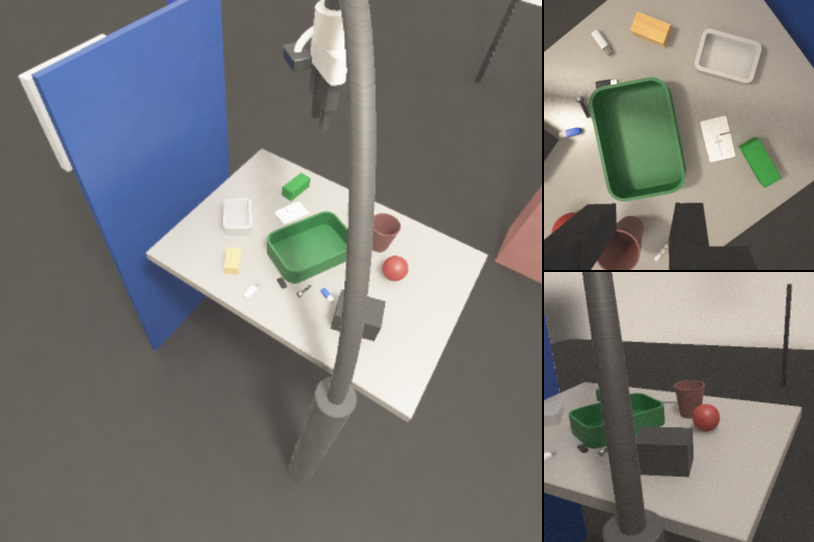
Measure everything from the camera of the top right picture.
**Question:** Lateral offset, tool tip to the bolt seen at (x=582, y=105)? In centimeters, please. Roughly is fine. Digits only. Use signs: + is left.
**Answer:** 19

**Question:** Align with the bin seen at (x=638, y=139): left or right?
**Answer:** left

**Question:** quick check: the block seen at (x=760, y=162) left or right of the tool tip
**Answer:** right

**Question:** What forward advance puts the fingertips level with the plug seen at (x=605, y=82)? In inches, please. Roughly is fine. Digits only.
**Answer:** 14

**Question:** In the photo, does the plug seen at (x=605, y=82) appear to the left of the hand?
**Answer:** Yes.

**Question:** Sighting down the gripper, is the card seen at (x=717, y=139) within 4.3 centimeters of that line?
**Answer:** No.

